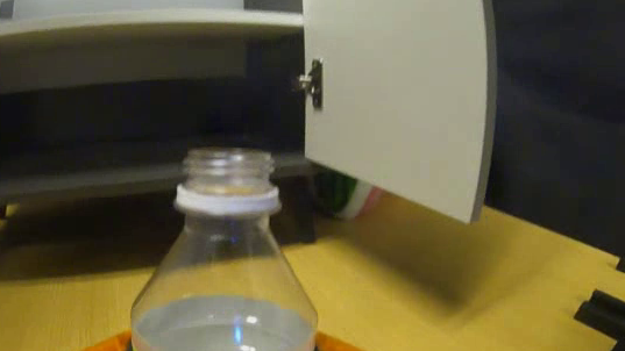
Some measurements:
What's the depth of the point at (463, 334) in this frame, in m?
roughly 0.320 m
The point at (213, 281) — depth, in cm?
roughly 10.4 cm
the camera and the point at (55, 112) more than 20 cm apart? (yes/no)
yes
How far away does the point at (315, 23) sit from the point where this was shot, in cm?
roughly 39.9 cm
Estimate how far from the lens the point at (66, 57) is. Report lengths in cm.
roughly 48.4 cm
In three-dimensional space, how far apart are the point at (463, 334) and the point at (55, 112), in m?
roughly 0.671 m
